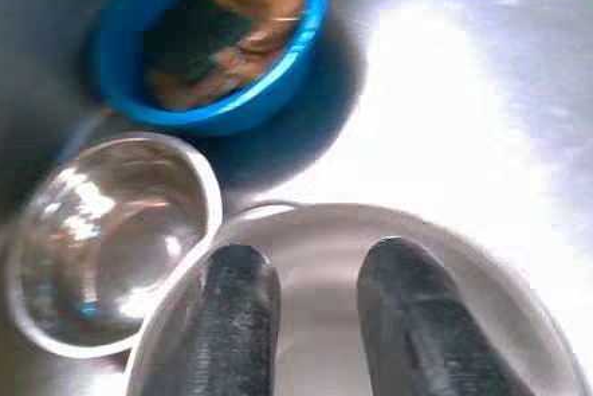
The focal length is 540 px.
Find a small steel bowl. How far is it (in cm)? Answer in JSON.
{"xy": [113, 222], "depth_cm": 34.4}
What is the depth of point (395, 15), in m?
0.332
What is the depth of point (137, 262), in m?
0.332
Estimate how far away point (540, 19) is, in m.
0.302
